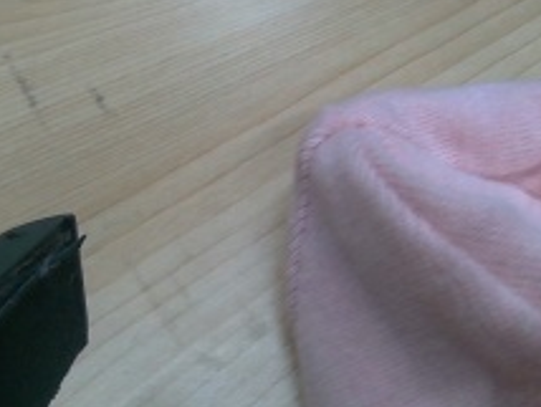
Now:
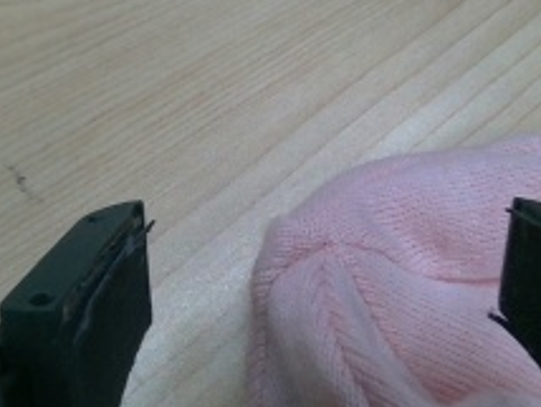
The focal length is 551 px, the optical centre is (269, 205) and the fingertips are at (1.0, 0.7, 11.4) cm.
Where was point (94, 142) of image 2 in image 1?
[163, 77]
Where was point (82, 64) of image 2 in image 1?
[157, 22]
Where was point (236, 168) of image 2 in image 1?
[282, 104]
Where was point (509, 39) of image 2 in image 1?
[517, 29]
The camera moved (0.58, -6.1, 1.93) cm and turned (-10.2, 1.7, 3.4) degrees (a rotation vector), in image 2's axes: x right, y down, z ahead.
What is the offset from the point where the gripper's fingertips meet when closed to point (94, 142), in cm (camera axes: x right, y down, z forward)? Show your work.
Same point in image 1: (163, 77)
Lens distortion: small
Corrected for the turn = (163, 77) rotated by (10.2, -1.7, -3.4) degrees = (128, -26)
Shift in y = -26 - 142 = -168 px
Pixels from centre = -26 - 205 = -231 px
Depth = (focal length × move down - pixels from centre × move ahead) / shift = (551 × (-6.1) - (-231) × 1.93) / (-168) = (-3361.1 - (-445.83)) / (-168) = -2915.27 / (-168) = 17.4 cm
Right of the camera = (x - centre x) × depth / focal length = (94 - 269) × 17.4 / 551 = -5.5 cm
Down from the camera = (y - centre y) × depth / focal length = (142 - 205) × 17.4 / 551 = -2.0 cm
Offset = (right, down, depth) - fingertips = (-5.5, -2.0, 17.4) - (1.0, 0.7, 11.4) = (-6.5, -2.7, 6.0) cm
Between the fingers? no
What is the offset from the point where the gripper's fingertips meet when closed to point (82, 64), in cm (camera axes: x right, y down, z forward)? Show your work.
Same point in image 1: (157, 22)
Lens distortion: small
Corrected for the turn = (157, 22) rotated by (10.2, -1.7, -3.4) degrees = (115, -88)
Shift in y = -88 - 64 = -152 px
Pixels from centre = -88 - 205 = -293 px
Depth = (focal length × move down - pixels from centre × move ahead) / shift = (551 × (-6.1) - (-293) × 1.93) / (-152) = (-3361.1 - (-565.49)) / (-152) = -2795.61 / (-152) = 18.4 cm
Right of the camera = (x - centre x) × depth / focal length = (82 - 269) × 18.4 / 551 = -6.2 cm
Down from the camera = (y - centre y) × depth / focal length = (64 - 205) × 18.4 / 551 = -4.7 cm
Offset = (right, down, depth) - fingertips = (-6.2, -4.7, 18.4) - (1.0, 0.7, 11.4) = (-7.2, -5.4, 7.0) cm
Between the fingers? no
